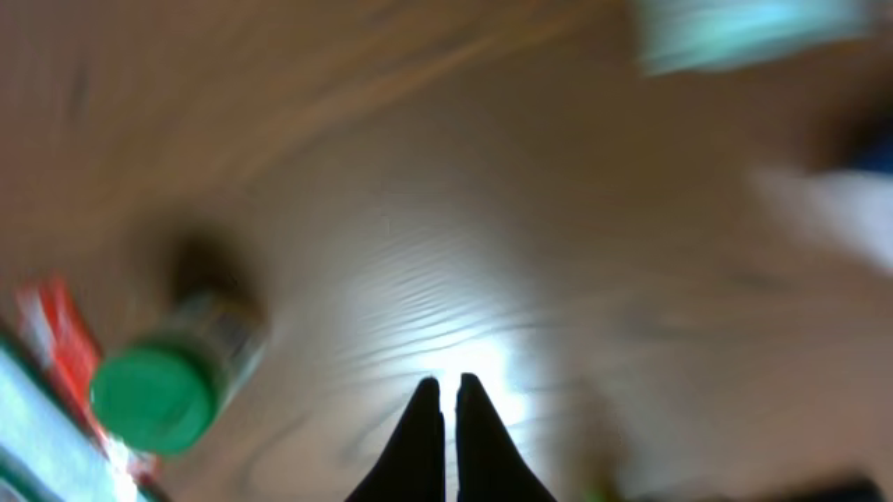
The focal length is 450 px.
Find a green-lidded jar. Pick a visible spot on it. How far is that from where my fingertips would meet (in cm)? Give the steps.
Where the fingertips would meet: pixel (441, 415), depth ≈ 9.5 cm
Green-lidded jar: pixel (165, 385), depth ≈ 21.9 cm
Ahead = object depth - fingertip depth = 21.9 - 9.5 = 12.4 cm
Right of the fingertips ≈ -13.5 cm
Down from the fingertips ≈ 3.2 cm
Distance = √(ahead² + right² + down²) = √(12.4² + (-13.5)² + 3.2²) = 18.6 cm
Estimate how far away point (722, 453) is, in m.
0.332
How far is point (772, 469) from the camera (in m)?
0.335
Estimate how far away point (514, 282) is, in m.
0.296
